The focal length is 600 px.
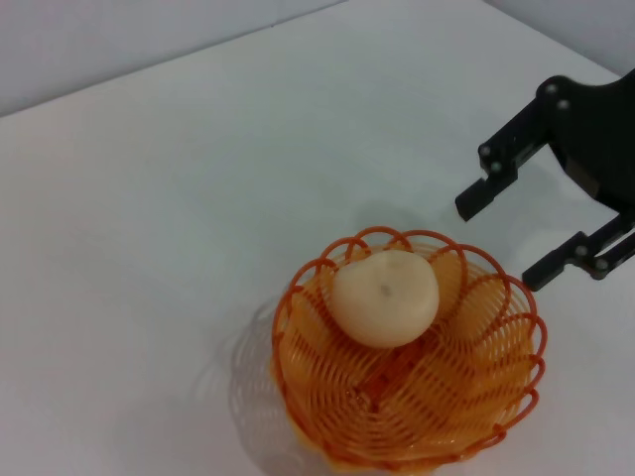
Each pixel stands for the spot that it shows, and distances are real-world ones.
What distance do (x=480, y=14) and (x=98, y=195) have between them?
0.628m

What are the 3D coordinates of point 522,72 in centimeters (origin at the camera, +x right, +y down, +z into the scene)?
(24.8, -19.8, 71.6)

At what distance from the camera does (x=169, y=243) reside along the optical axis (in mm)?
377

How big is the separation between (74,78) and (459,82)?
0.389 metres

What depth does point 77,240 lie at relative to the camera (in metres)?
0.359

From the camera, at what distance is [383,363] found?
35.4 centimetres

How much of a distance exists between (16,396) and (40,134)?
0.199 metres

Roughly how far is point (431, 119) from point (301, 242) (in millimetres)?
239

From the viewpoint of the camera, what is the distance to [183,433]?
294 mm

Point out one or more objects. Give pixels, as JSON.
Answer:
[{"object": "pastry", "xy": [386, 298]}, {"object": "basket", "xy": [309, 381]}]

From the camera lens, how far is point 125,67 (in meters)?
0.504

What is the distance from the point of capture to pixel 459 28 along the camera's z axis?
764 millimetres

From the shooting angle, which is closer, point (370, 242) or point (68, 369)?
point (68, 369)

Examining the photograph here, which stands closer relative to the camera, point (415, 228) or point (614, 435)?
point (614, 435)

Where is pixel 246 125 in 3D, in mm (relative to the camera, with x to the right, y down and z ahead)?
(-52, -93, 489)

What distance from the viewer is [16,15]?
407 mm

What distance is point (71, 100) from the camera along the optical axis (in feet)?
1.473

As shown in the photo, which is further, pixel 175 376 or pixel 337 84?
pixel 337 84
